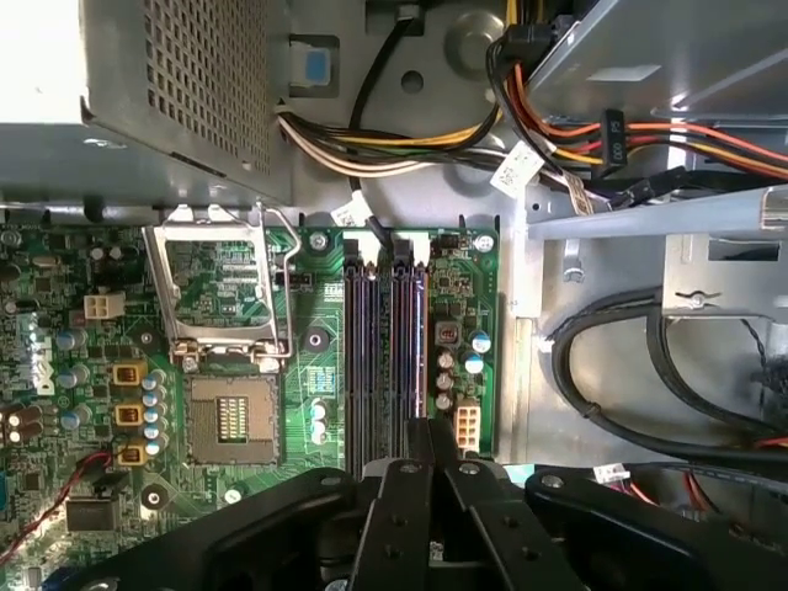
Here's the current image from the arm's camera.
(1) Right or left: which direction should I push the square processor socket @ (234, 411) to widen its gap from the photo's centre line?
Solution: Left.
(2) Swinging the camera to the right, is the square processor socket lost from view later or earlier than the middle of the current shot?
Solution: Earlier.
